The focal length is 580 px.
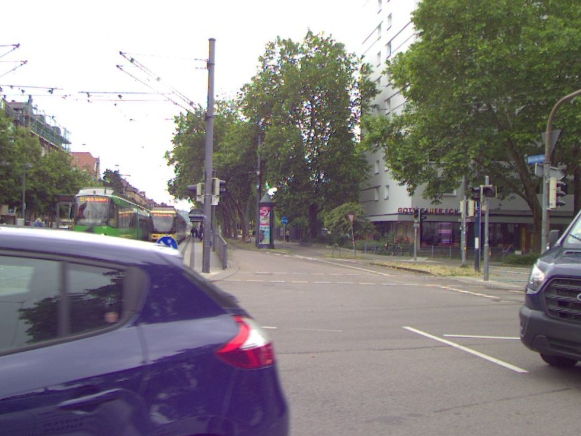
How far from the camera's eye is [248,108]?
6165cm

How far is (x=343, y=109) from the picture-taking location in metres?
58.2

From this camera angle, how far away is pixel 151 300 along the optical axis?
2284 millimetres

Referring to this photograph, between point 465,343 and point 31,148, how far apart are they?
68143 mm

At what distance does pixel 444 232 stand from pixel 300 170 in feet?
49.8

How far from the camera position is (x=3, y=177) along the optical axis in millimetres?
49624

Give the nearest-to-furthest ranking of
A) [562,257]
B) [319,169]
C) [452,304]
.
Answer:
[562,257] → [452,304] → [319,169]

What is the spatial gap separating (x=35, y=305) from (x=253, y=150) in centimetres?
6202

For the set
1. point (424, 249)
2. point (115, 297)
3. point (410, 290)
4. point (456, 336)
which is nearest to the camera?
point (115, 297)

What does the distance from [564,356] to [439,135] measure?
31.8 m

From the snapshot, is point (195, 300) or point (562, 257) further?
point (562, 257)

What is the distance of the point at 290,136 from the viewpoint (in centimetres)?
5562

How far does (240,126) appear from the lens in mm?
65372

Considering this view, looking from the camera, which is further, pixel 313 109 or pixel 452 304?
pixel 313 109

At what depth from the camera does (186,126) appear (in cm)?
7412

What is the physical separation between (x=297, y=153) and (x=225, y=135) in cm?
1772

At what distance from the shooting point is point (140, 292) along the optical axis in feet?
7.69

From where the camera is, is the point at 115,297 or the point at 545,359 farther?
the point at 545,359

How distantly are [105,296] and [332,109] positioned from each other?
56731 millimetres

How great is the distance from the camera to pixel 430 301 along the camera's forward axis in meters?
12.9

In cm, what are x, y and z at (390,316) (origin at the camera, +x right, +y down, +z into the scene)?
(171, 165, 1044)

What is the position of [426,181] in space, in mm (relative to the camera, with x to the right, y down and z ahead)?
(9997, -2573, 45083)

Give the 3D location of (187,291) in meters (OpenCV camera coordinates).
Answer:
(-0.45, 0.30, 2.46)
